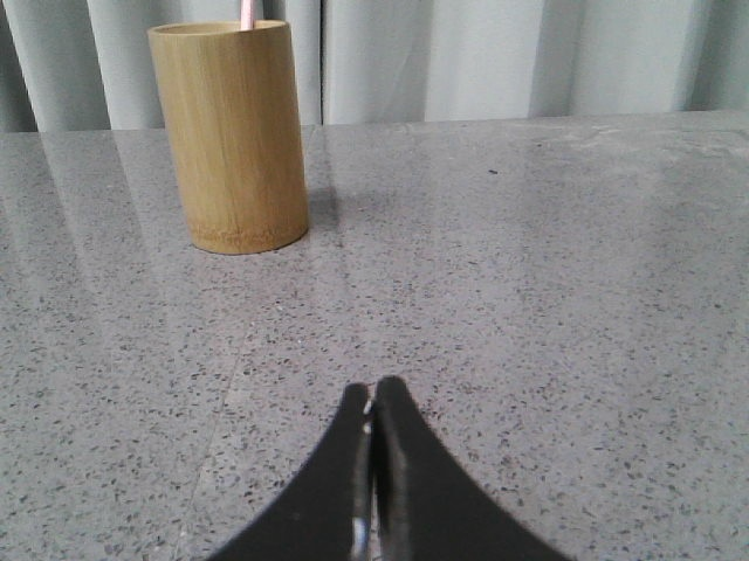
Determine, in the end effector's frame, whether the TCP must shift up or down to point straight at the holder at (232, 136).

up

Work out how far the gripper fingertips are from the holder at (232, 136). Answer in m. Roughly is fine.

around 0.24 m

